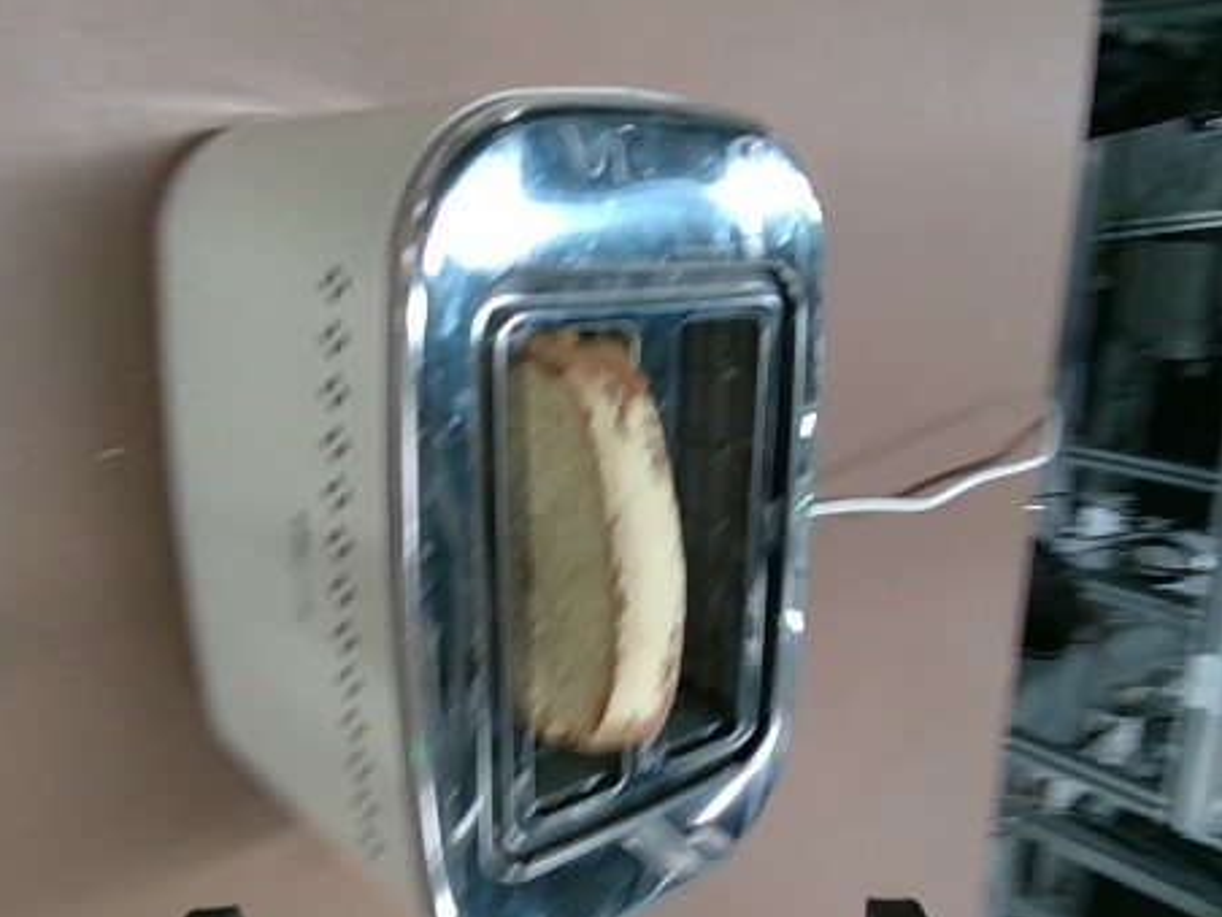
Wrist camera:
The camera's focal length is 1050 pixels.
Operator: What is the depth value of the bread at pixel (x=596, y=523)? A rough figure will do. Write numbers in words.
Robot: Two hundred forty-two millimetres.
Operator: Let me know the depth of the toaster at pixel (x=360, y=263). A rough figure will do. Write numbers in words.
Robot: Two hundred forty-four millimetres.
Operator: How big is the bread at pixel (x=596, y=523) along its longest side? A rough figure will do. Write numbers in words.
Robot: One hundred one millimetres.
